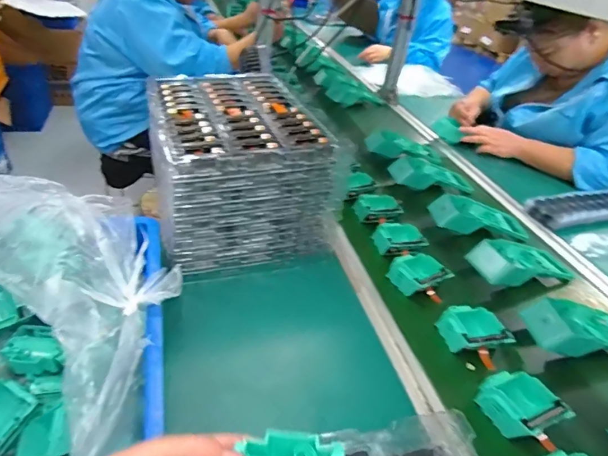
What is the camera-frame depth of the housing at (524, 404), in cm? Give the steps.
Edges: (474, 399), (575, 415)
Actual size parallel to the image plane ≈ 12.5 cm
Size in pixels = √((575 − 474)² + (415 − 399)²) = 102 px
Focal length ≈ 430 px
Depth = focal length × actual size ÷ size in pixels = 430 × 12.5 ÷ 102 = 52.7 cm
